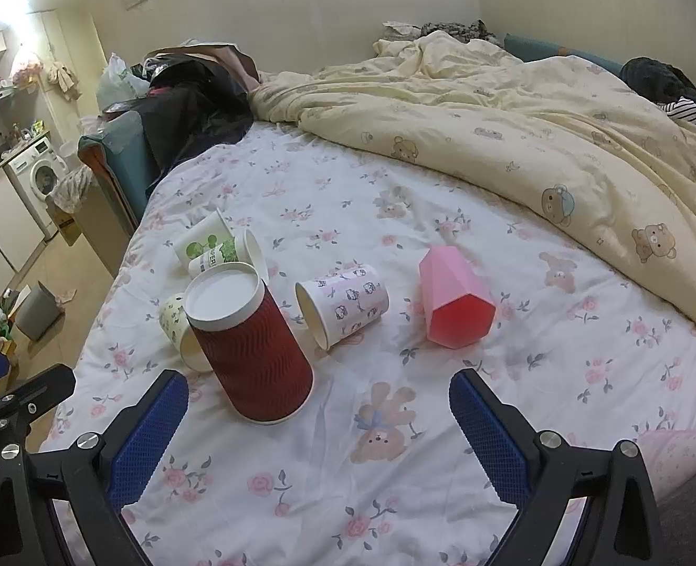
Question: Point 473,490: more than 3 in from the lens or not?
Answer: yes

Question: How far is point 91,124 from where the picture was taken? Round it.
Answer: 70 cm

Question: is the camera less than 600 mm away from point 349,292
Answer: yes

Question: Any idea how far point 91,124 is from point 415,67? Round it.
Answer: 117 cm

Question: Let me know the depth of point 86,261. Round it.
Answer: 141 cm

